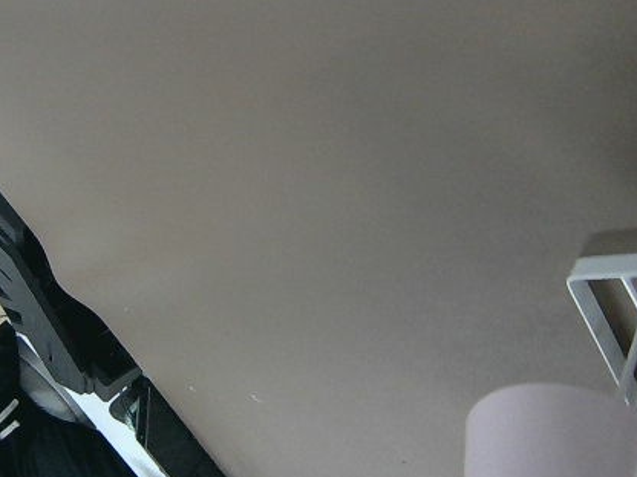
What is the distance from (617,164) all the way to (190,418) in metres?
0.582

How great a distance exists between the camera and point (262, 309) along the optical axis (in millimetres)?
536

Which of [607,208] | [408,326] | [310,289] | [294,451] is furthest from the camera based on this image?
[294,451]

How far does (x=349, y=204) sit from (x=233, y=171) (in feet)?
0.278

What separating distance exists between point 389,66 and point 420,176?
0.061 metres

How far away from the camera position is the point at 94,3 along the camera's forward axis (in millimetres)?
416

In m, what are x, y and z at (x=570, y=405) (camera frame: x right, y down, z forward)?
(0.091, 0.060, 0.270)

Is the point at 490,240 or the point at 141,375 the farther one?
the point at 141,375

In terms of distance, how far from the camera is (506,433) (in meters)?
0.273

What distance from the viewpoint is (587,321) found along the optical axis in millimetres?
343

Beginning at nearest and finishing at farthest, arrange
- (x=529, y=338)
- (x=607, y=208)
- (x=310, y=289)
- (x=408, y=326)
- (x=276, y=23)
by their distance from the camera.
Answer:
(x=607, y=208) → (x=276, y=23) → (x=529, y=338) → (x=408, y=326) → (x=310, y=289)

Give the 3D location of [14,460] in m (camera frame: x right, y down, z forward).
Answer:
(-0.696, 0.512, 1.611)

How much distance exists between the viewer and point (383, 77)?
1.095 feet

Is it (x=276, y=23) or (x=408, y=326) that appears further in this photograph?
(x=408, y=326)

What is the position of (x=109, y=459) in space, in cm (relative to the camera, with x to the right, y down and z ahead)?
(-46.8, 49.5, 159.0)

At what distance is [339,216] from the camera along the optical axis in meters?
0.417

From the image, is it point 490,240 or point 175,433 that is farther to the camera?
point 175,433

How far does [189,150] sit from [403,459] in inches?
11.31

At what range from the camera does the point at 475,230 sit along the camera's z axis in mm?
365

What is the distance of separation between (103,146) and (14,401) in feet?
4.245

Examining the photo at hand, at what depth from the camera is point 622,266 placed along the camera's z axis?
1.044ft

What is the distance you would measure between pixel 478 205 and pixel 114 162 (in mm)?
287

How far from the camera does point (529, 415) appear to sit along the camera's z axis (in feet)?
0.893
